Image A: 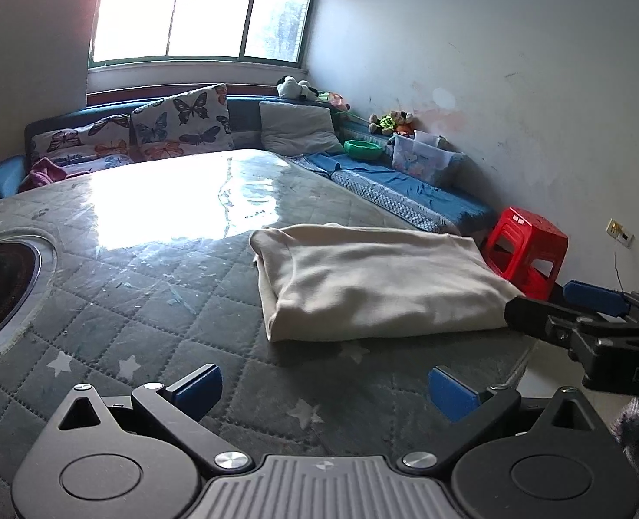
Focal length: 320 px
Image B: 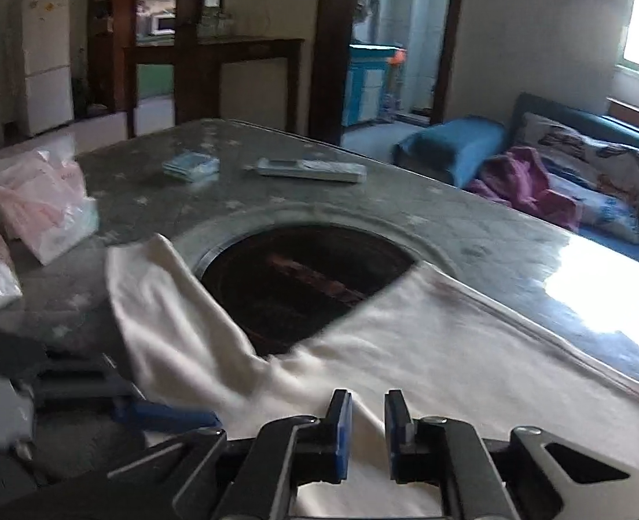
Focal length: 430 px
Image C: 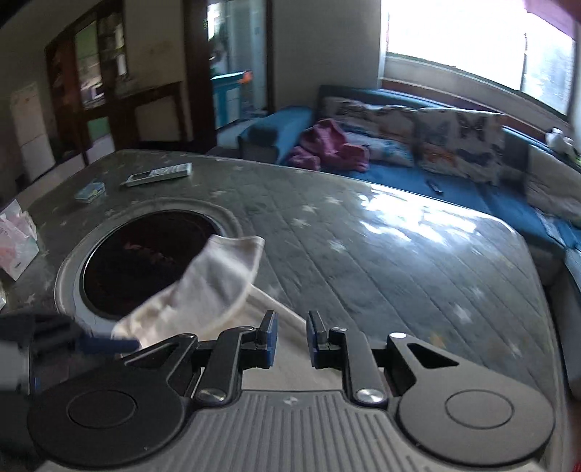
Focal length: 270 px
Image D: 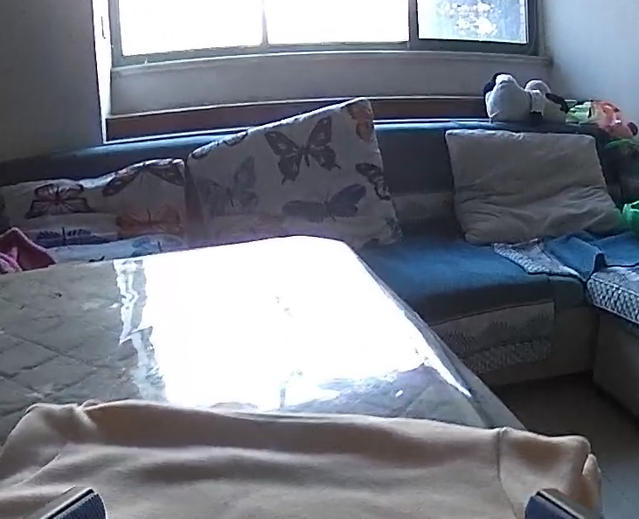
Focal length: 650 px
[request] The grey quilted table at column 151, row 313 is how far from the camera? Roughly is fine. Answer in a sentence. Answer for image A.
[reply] It's roughly 24 cm from the lens.
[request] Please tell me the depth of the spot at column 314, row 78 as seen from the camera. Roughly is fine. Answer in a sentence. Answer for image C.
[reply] The depth is 164 cm.
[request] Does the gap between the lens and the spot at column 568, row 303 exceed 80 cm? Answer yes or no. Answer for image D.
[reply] Yes
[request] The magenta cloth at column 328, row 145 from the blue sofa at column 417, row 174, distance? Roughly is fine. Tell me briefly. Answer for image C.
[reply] Looks like 51 cm.
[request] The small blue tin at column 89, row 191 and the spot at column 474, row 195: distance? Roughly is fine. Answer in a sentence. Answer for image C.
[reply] That's roughly 164 cm.
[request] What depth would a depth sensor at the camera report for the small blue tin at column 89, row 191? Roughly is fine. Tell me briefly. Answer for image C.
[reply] Somewhere near 50 cm.
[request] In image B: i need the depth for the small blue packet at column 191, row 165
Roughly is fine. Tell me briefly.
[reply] 62 cm from the camera.
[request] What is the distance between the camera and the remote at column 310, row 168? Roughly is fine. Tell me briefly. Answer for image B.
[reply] Around 63 cm.
